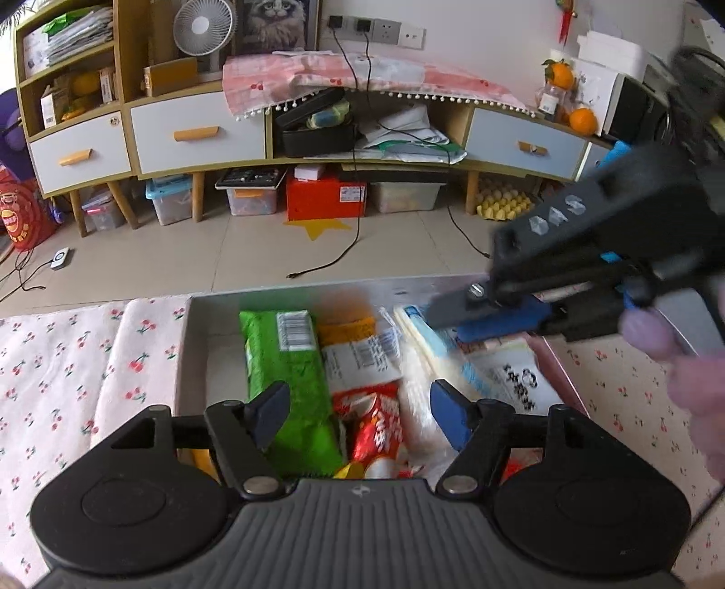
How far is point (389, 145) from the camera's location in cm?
81.5

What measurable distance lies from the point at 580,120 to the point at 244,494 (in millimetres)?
1264

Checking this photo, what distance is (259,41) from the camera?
745 mm

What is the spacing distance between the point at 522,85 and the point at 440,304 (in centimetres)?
126.8

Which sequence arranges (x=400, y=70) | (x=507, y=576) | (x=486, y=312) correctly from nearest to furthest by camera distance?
(x=507, y=576), (x=486, y=312), (x=400, y=70)

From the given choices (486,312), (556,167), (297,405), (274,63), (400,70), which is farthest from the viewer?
(556,167)

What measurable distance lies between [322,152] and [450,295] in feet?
2.542

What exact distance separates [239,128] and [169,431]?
0.850m

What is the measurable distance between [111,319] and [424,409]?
275 millimetres

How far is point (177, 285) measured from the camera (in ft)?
2.446

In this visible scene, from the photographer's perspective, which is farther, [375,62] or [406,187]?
[406,187]

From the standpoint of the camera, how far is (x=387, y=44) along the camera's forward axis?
0.833 m

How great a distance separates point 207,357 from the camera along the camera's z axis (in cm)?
22.9

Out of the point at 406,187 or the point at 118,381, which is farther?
the point at 406,187

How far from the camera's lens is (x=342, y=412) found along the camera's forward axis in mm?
187

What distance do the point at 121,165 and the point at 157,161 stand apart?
4.66 inches

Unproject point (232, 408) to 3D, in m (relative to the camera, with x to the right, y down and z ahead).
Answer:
(-0.039, 0.031, 0.095)

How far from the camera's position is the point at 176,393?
6.45 inches

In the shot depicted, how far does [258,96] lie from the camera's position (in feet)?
2.193

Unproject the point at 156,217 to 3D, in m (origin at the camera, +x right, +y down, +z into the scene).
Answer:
(-0.657, -0.292, 0.920)

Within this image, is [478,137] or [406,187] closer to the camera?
[478,137]

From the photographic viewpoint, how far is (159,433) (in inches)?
2.85

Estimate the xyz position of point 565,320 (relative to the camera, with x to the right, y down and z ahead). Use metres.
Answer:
(0.109, 0.006, 0.155)
